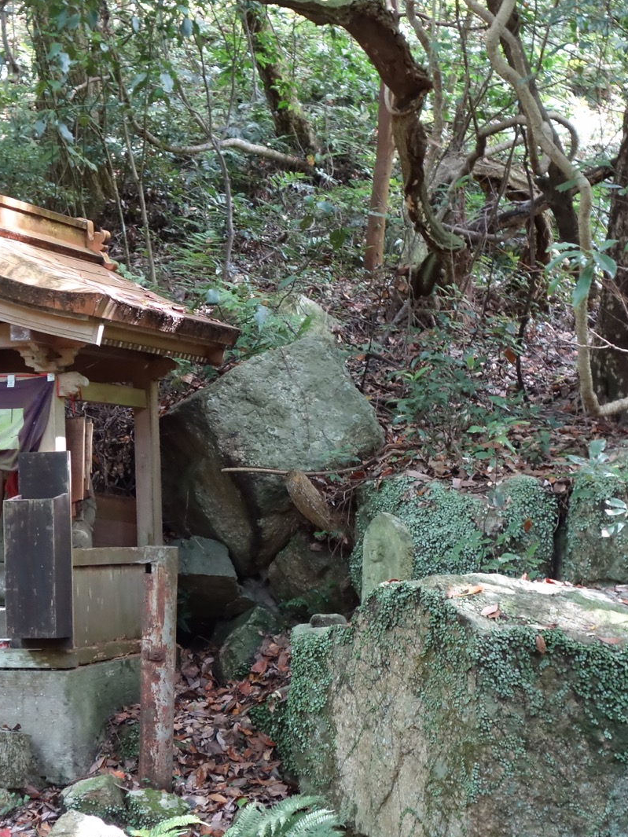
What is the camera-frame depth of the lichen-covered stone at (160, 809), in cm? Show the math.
Edges: (126, 811), (188, 805)
Real size across the view ~ 35.0 cm
Size in the image = sqrt((188 - 126)**2 + (811 - 805)**2) = 62 px
Focal length ~ 1150 px
Depth = focal length * real size / size in the image = 1150 * 35.0 / 62 = 649.2 cm
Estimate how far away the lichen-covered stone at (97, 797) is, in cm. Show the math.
Edges: (60, 795), (126, 816)
Real size across the view ~ 39.2 cm
Size in the image = sqrt((126 - 60)**2 + (816 - 795)**2) = 69 px
Depth = focal length * real size / size in the image = 1150 * 39.2 / 69 = 653.3 cm
